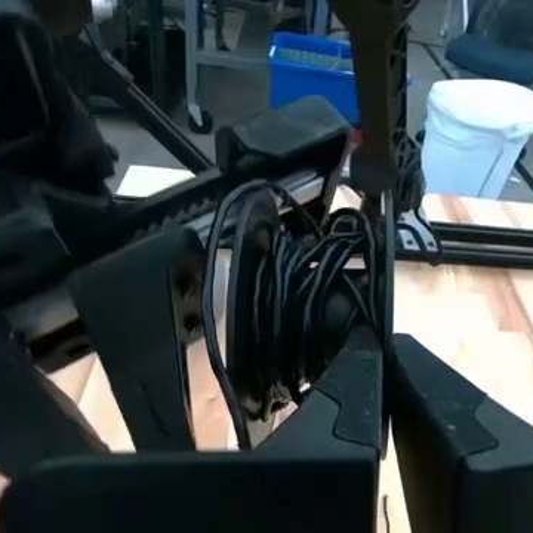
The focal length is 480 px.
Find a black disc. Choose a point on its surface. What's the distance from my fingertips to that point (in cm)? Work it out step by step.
Where the fingertips would meet: at (386, 350), depth ≈ 10.9 cm
Black disc: at (259, 222), depth ≈ 11.9 cm
Forward = object depth − fingertip depth = 11.9 − 10.9 = 1.0 cm
Right of the fingertips ≈ -3.0 cm
Down from the fingertips ≈ -3.0 cm
Straight-line distance = √(forward² + right² + down²) = √(1.0² + (-3.0)² + (-3.0)²) = 4.4 cm
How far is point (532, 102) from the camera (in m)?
1.753
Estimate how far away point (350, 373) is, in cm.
8.1
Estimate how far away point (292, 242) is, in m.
0.123
